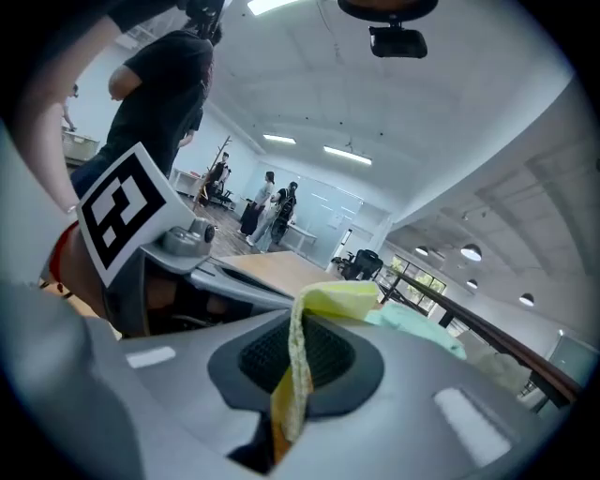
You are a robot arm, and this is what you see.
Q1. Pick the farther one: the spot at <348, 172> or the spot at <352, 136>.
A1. spot at <348, 172>

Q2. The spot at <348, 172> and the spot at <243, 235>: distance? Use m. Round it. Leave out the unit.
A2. 3.7

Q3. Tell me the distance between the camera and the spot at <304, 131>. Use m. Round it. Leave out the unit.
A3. 4.0

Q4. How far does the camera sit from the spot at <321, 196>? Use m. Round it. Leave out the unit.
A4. 4.4

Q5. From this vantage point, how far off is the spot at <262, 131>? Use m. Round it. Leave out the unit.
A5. 4.6

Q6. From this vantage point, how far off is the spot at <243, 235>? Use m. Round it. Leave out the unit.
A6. 3.5

